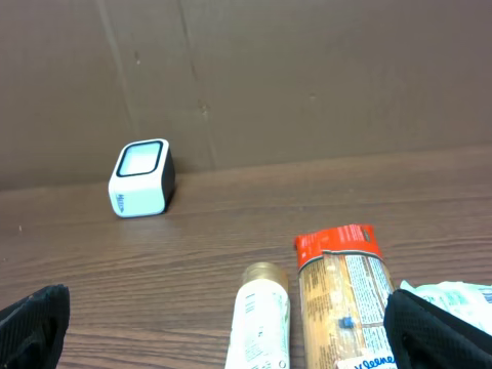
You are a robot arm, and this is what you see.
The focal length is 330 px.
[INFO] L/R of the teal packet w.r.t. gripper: right
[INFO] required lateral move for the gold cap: right
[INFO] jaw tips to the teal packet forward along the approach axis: 121 millimeters
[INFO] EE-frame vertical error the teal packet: down 120 millimeters
